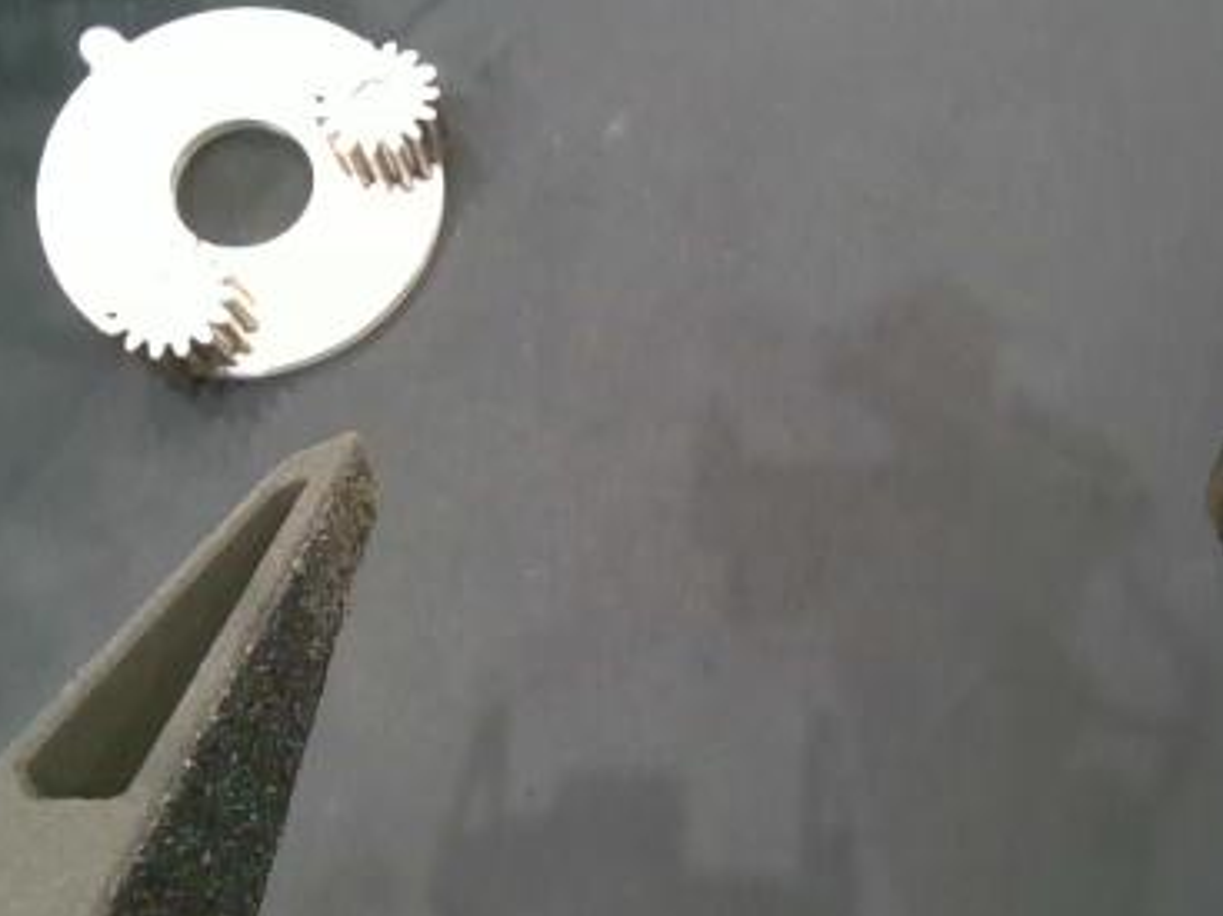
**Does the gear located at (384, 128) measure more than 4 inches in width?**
no

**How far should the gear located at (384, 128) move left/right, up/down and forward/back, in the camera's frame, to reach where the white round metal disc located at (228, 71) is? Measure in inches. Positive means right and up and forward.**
-2.4, 1.1, 0.7

